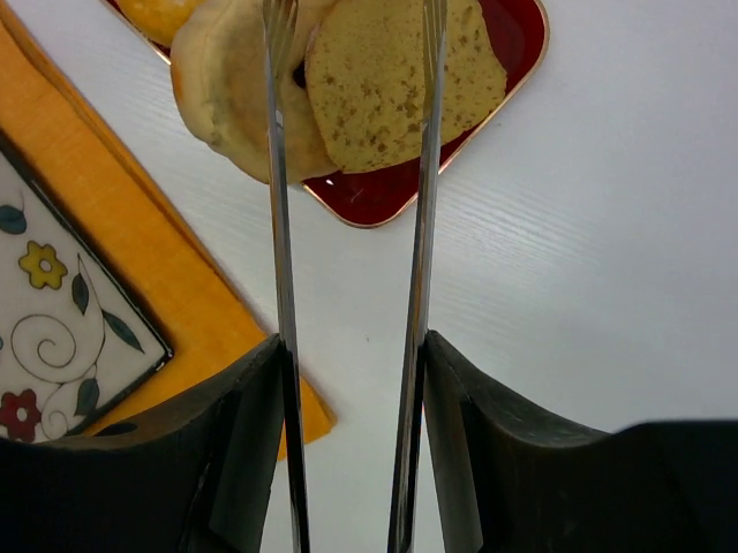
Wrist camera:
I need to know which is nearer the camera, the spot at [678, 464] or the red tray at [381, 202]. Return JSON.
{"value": "spot at [678, 464]"}
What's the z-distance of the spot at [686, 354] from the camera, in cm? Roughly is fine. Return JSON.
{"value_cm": 30}
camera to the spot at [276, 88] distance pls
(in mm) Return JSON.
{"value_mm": 216}
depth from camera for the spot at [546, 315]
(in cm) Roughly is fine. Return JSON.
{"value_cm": 30}
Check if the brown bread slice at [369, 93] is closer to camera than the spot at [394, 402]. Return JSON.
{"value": true}
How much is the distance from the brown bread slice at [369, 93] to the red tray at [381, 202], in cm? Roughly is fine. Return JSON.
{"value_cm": 7}
